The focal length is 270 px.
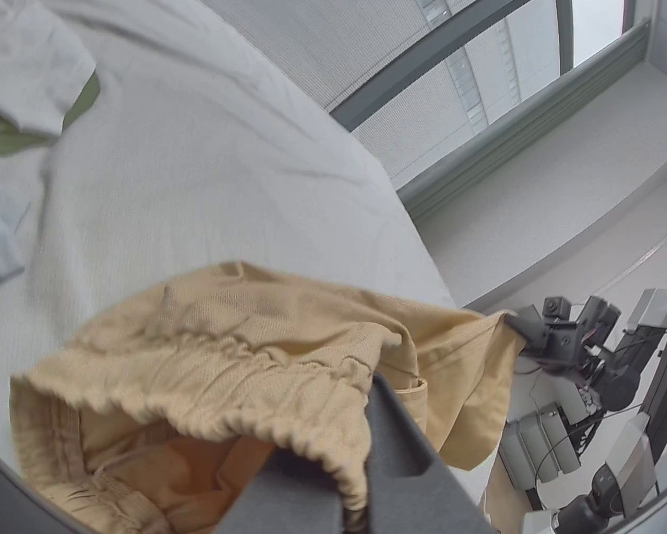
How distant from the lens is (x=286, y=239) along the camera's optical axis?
37.9 cm

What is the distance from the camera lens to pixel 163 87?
29.7 centimetres

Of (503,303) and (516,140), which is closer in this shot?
(516,140)

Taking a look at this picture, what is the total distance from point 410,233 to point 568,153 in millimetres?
1648

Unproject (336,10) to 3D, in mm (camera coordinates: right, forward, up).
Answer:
(1, 844, 1060)

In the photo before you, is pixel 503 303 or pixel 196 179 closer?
pixel 196 179

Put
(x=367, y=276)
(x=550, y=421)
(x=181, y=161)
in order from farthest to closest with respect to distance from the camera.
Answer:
1. (x=550, y=421)
2. (x=367, y=276)
3. (x=181, y=161)

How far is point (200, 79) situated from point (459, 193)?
199.4 centimetres

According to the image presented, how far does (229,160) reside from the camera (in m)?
0.36

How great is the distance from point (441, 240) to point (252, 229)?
1.94m

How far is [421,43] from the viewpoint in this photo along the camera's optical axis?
1053 millimetres

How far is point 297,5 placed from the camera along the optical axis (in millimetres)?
787

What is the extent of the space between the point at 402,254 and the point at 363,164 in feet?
1.64

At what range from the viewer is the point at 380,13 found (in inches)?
35.26

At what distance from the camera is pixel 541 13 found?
2.944ft

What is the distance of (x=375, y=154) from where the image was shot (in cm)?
154.8

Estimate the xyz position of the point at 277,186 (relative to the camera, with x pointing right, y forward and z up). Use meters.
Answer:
(-0.092, 0.428, 0.129)

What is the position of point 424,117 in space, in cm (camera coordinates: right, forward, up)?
(52.9, 139.2, 85.9)

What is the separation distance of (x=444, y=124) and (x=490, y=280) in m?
1.14

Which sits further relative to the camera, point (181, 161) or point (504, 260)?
point (504, 260)

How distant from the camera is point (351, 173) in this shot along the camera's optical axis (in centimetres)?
84.5

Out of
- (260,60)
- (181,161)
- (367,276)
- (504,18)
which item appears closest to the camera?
(181,161)

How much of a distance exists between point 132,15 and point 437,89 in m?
1.45
